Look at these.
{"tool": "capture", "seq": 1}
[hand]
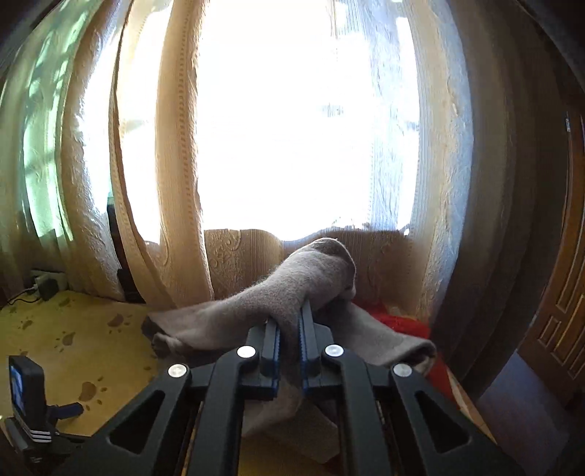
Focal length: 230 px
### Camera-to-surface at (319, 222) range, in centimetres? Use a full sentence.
The camera is separated from the surface at (319, 222) by 41.8 cm.

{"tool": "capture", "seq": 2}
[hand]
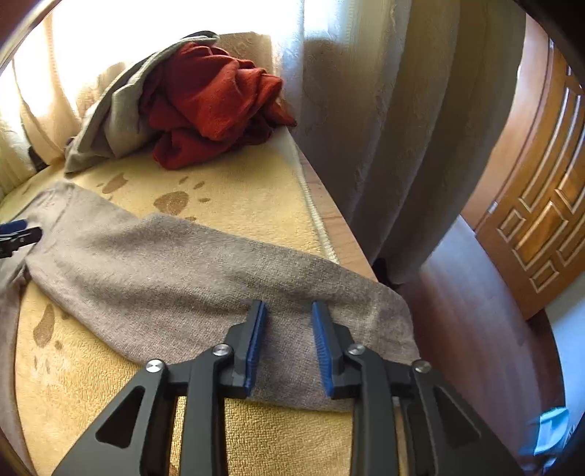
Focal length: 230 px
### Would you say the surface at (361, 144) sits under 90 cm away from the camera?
Yes.

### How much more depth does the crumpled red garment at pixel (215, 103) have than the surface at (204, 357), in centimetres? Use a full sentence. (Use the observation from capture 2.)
The depth offset of the crumpled red garment at pixel (215, 103) relative to the surface at (204, 357) is 11.4 cm.

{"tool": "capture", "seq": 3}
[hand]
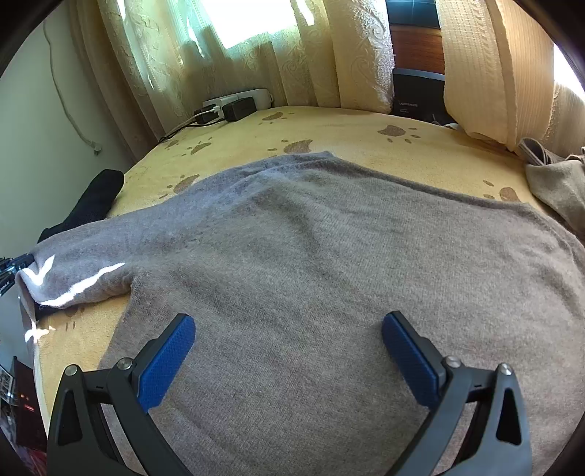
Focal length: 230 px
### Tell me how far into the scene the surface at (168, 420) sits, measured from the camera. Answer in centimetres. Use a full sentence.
The camera's distance to the surface at (168, 420) comes out to 8.7 cm.

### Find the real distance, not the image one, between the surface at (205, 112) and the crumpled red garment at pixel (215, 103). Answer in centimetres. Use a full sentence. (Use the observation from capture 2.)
The distance separating the surface at (205, 112) and the crumpled red garment at pixel (215, 103) is roughly 1.5 cm.

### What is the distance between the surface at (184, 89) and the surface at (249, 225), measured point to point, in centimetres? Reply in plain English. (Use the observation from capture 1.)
Straight-line distance, the surface at (184, 89) to the surface at (249, 225): 26.3 cm.

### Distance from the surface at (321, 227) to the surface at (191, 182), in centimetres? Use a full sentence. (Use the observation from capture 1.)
The surface at (191, 182) and the surface at (321, 227) sit about 24.4 cm from each other.

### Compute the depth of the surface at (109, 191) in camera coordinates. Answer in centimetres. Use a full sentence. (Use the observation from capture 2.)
The distance from the camera to the surface at (109, 191) is 18.1 cm.

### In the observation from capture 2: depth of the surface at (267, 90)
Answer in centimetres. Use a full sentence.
Along the camera's viewing axis, the surface at (267, 90) is 19.3 cm out.

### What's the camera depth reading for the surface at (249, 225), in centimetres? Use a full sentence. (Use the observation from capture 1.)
From where the picture was taken, the surface at (249, 225) is about 40.9 cm away.

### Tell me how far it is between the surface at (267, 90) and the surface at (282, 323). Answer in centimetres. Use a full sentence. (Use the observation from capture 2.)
As the crow flies, the surface at (267, 90) to the surface at (282, 323) is 22.1 cm.

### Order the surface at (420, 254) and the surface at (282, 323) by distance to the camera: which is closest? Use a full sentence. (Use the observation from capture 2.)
In the comparison between the surface at (420, 254) and the surface at (282, 323), the closer to the camera is the surface at (282, 323).

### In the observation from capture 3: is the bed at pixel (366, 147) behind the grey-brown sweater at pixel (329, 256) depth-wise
Yes.

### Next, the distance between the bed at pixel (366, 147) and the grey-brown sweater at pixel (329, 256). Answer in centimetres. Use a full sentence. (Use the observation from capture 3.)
The estimated distance from the grey-brown sweater at pixel (329, 256) to the bed at pixel (366, 147) is 16.6 cm.

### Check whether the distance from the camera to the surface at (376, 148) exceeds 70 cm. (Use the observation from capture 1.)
No.

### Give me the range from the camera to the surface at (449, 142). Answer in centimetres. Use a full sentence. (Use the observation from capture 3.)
The estimated depth of the surface at (449, 142) from the camera is 21.4 cm.

